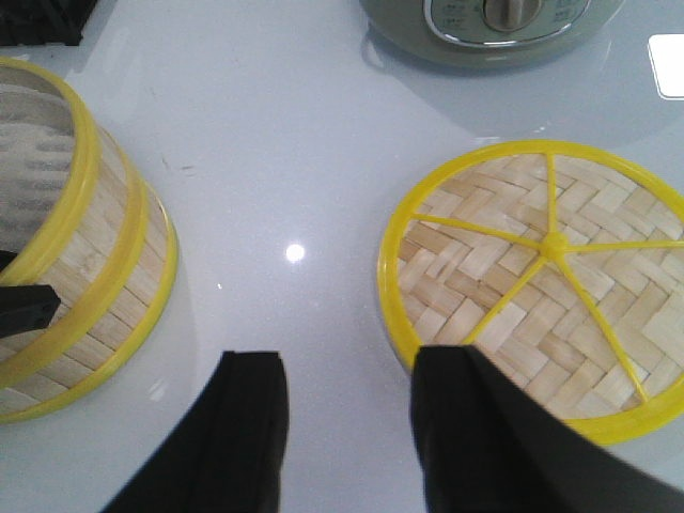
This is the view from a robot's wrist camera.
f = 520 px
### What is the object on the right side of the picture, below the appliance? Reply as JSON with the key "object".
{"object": "round woven lid with a yellow rim"}

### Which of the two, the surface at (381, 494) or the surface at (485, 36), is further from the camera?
the surface at (485, 36)

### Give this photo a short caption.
Kitchenware on a shiny grey tabletop

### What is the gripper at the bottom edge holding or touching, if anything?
Nothing

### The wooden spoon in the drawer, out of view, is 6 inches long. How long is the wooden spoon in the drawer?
The wooden spoon in the drawer is 6 inches long.

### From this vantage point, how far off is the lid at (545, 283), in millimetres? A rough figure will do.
324 mm

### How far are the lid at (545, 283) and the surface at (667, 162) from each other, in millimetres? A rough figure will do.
171 mm

